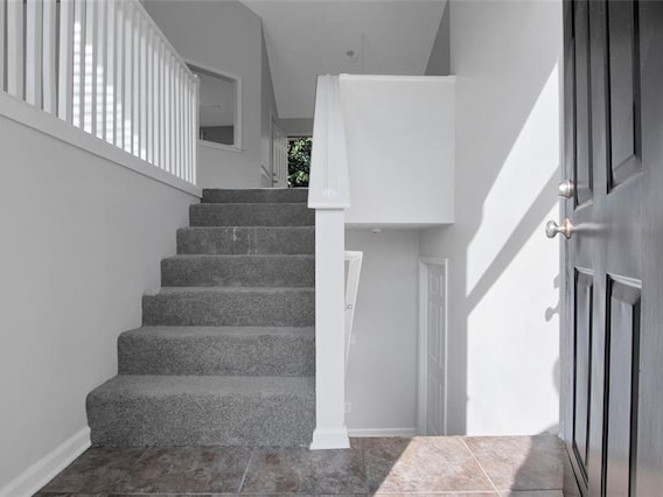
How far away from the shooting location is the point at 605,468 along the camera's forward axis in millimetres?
791

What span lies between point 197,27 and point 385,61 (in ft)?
8.17

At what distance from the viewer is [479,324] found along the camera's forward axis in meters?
2.77

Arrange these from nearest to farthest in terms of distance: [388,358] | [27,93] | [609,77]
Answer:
[609,77]
[27,93]
[388,358]

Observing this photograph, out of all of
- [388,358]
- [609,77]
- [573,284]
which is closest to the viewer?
[609,77]

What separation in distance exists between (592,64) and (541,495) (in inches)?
51.3

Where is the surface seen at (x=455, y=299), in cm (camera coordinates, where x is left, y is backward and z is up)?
(-97, -330, -39)

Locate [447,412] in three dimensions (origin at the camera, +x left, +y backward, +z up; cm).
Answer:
(-96, -350, -135)

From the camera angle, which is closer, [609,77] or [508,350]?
[609,77]

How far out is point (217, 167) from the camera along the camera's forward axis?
208 inches

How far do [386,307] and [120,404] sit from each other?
3430 millimetres

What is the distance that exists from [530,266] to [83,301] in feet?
6.55

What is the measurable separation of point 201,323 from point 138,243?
0.55 metres

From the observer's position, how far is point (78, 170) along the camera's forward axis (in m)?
1.75

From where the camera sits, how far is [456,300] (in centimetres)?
327

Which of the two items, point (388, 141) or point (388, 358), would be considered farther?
point (388, 358)

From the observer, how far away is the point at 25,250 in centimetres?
142

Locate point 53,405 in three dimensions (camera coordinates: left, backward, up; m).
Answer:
(1.01, -1.55, -0.57)

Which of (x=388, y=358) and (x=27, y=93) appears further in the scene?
(x=388, y=358)

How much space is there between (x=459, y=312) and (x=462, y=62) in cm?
189

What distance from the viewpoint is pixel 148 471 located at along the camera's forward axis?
154cm

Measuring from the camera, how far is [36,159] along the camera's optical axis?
149cm

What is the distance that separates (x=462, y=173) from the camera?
319 cm
